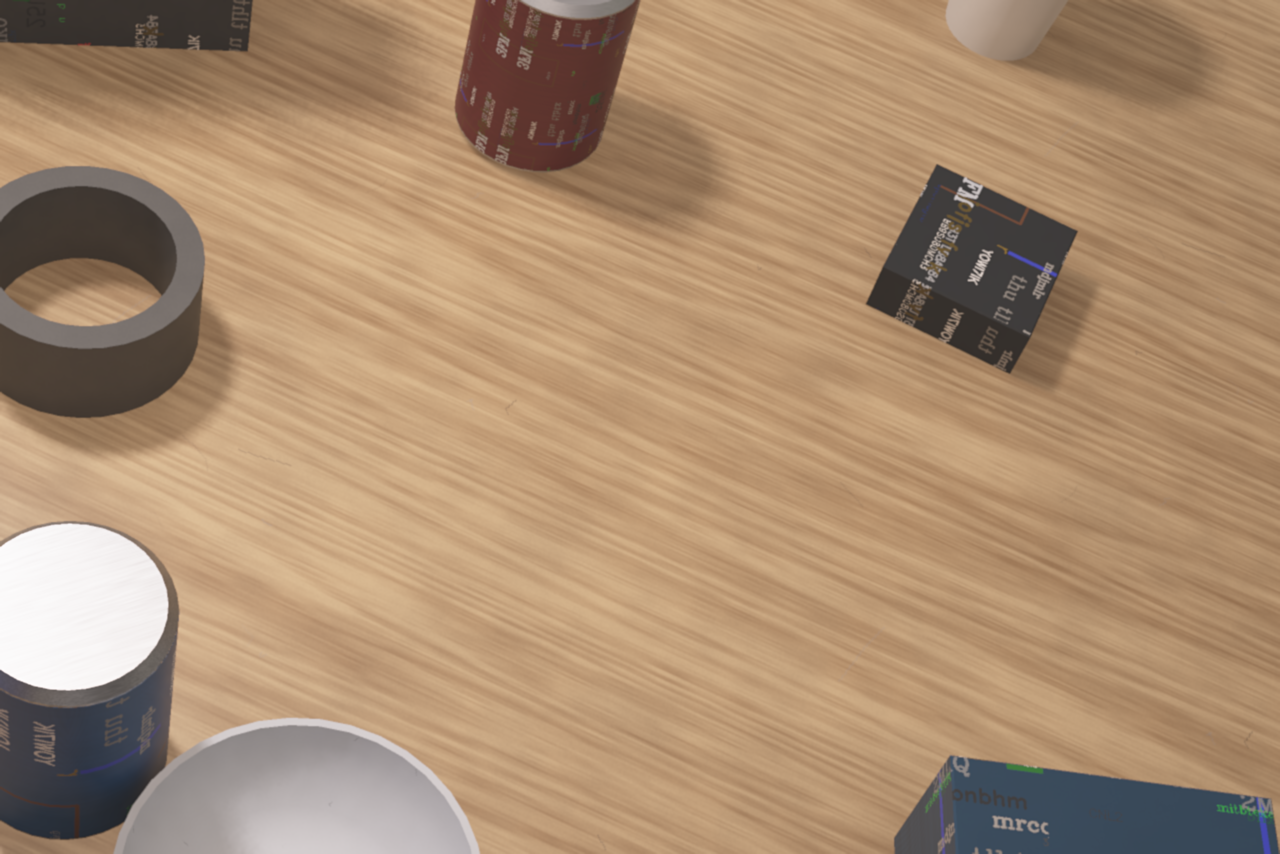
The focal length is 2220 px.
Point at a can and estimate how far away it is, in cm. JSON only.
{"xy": [82, 676], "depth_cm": 74.4}
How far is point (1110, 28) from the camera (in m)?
1.228
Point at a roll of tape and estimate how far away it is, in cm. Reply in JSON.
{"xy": [117, 236], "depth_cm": 97.3}
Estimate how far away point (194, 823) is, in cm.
82.5
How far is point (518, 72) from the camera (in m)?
1.019
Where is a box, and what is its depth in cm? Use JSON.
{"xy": [972, 268], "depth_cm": 105.5}
